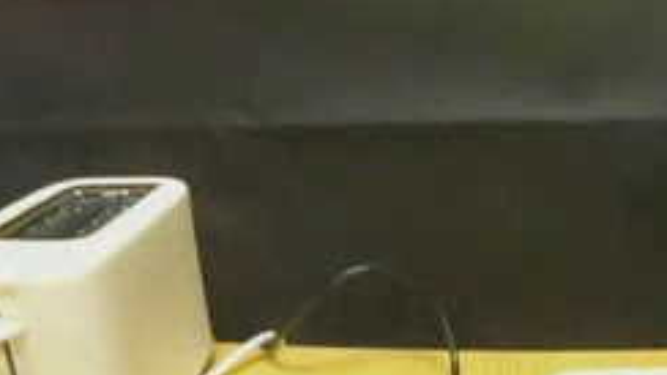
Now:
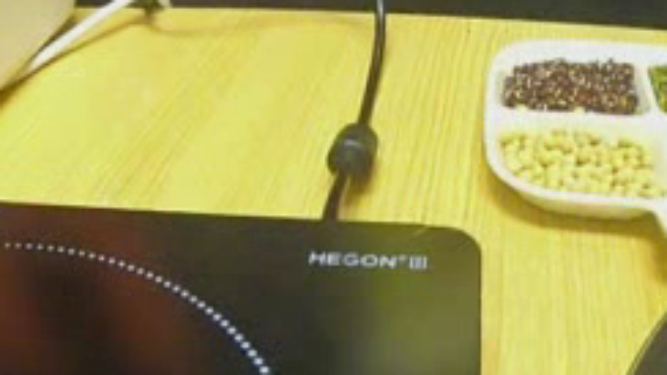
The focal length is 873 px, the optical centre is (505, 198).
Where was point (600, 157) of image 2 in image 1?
out of view
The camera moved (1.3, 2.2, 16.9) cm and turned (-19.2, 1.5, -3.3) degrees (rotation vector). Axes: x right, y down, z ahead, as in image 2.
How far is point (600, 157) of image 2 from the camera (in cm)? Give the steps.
Same point in image 1: out of view, so can't triangulate
Depth by eye ~ 33.6 cm
